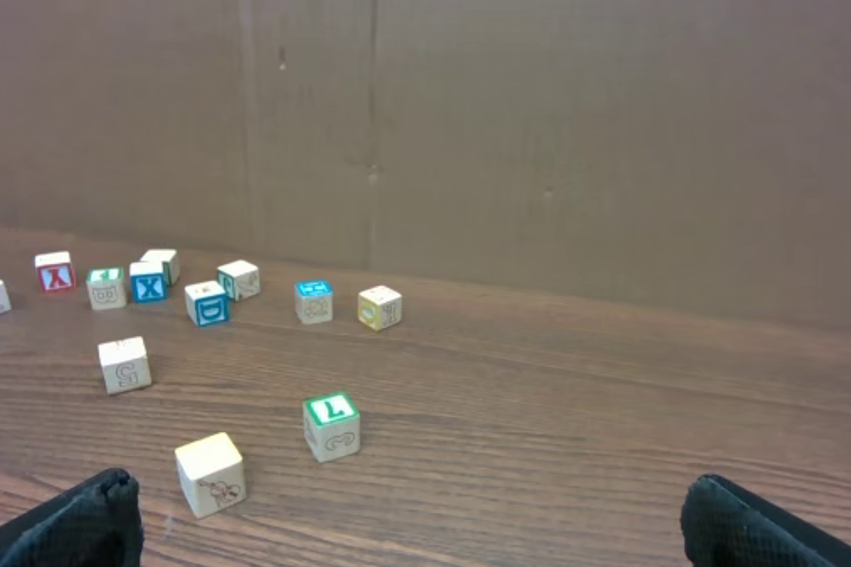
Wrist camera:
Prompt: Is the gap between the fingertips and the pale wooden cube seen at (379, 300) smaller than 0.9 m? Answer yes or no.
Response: yes

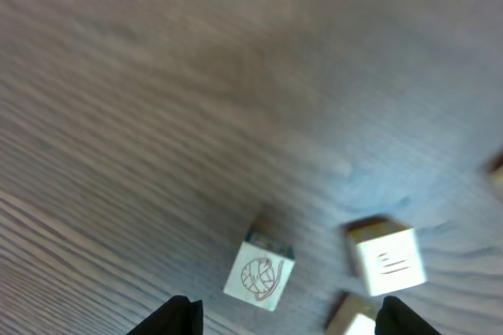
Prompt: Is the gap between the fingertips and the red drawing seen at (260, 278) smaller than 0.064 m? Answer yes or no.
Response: no

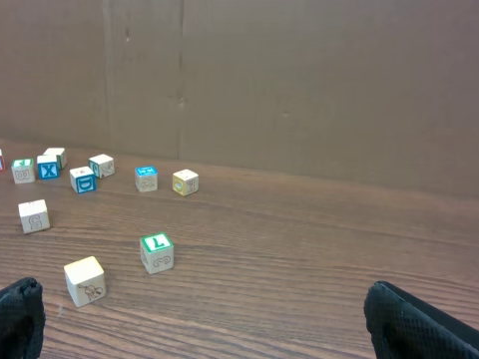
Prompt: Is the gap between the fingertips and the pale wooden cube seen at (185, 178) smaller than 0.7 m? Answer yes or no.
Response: yes

